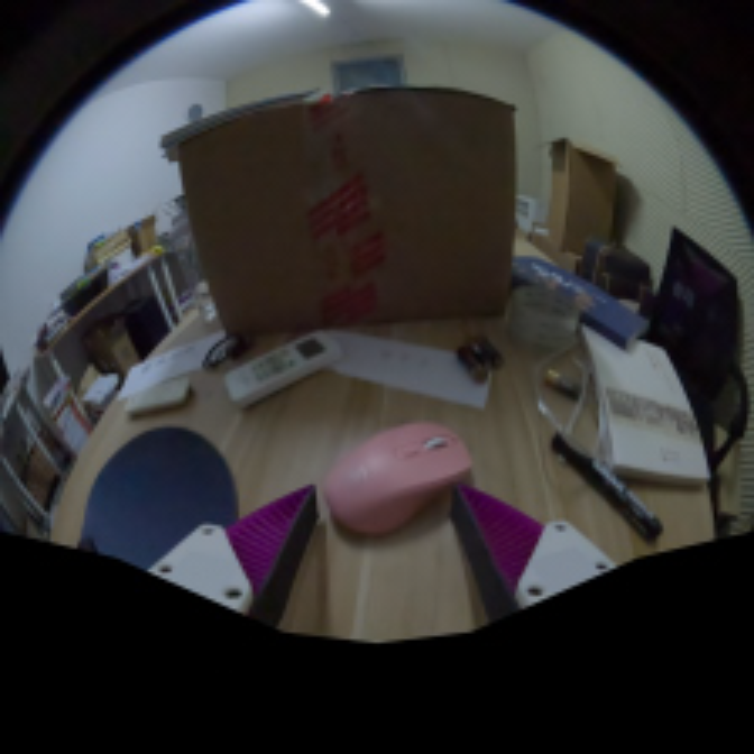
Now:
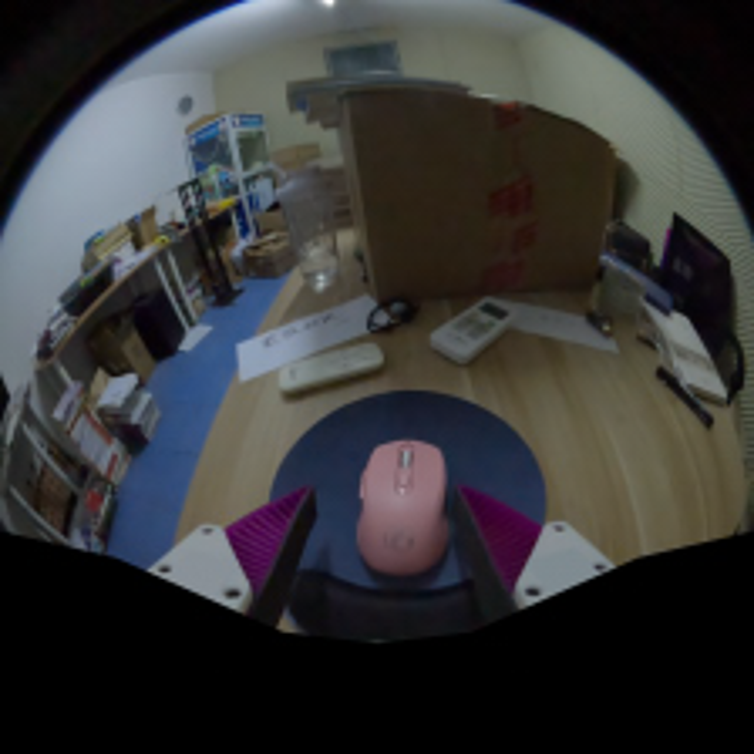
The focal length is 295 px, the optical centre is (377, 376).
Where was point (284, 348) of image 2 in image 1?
[151, 374]
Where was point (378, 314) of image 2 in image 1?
[218, 349]
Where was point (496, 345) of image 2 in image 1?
[294, 388]
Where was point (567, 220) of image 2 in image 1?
[434, 224]
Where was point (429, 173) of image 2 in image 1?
[241, 203]
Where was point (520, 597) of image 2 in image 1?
on the gripper
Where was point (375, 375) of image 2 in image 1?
[177, 409]
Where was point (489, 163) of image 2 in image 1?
[304, 174]
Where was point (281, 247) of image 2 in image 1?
hidden
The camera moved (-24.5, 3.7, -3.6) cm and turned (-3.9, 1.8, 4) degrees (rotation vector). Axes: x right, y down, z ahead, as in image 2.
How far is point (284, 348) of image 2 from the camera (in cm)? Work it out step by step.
In image 1: (151, 374)
Lens distortion: too large to triangulate
Depth ≈ 38.7 cm
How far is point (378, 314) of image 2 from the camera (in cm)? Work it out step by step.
In image 1: (218, 349)
Lens distortion: too large to triangulate
Depth ≈ 41.1 cm
